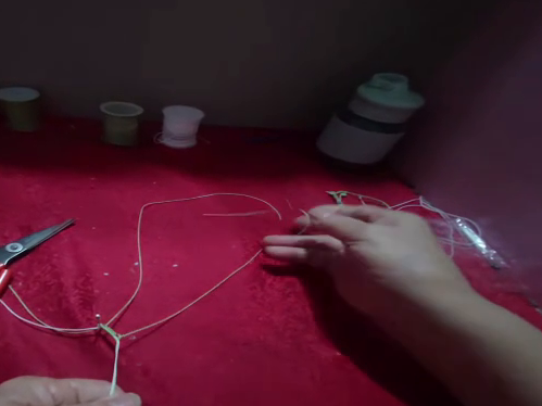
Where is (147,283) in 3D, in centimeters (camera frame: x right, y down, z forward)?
(-8.7, 7.6, 23.1)

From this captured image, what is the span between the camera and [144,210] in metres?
0.30

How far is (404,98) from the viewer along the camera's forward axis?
43.3 cm

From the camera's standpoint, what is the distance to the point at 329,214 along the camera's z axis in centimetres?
27.4

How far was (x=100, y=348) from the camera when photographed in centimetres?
17.3

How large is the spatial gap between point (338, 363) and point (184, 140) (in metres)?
0.34

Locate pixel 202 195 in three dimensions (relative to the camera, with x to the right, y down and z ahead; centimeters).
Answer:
(-6.7, -1.1, 34.6)

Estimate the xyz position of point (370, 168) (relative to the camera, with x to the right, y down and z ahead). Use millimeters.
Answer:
(106, -48, 484)

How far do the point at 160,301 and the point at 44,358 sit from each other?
0.09 metres

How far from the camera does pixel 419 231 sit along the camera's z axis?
0.24 meters

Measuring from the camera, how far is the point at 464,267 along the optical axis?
0.35 m

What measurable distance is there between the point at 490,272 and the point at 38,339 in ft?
1.23

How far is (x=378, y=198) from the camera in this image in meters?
0.43

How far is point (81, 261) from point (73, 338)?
0.08m

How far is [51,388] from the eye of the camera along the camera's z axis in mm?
119

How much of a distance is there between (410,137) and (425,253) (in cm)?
29.6

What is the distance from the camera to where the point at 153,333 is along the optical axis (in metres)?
0.20
